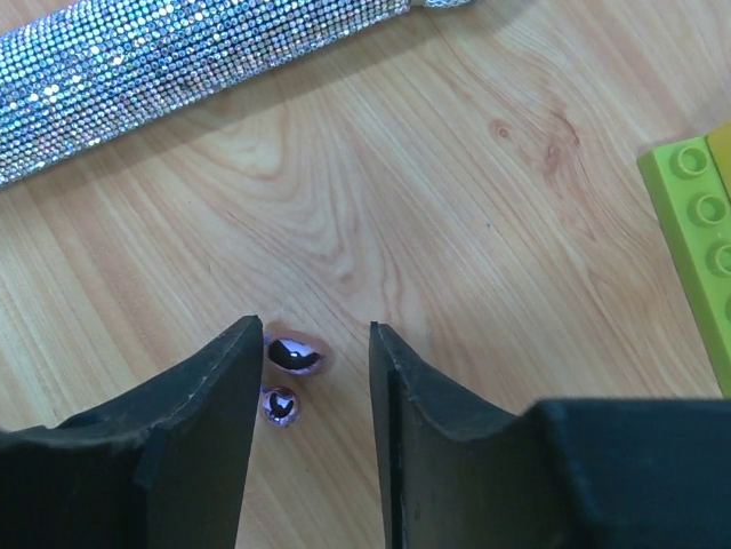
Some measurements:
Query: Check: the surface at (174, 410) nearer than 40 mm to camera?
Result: no
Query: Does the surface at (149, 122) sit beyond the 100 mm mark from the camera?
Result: yes
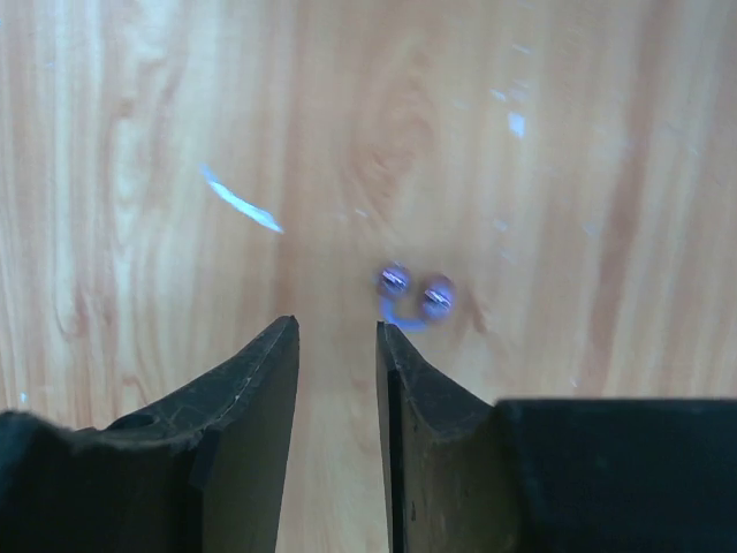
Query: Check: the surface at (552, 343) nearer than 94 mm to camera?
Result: no
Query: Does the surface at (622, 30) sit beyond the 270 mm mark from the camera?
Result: no
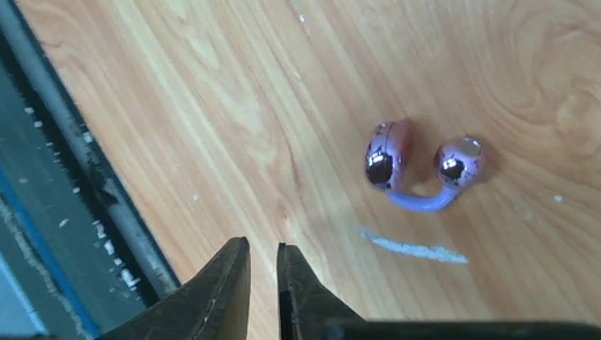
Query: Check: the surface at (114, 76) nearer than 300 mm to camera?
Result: yes
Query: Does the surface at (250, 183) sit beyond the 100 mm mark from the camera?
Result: yes
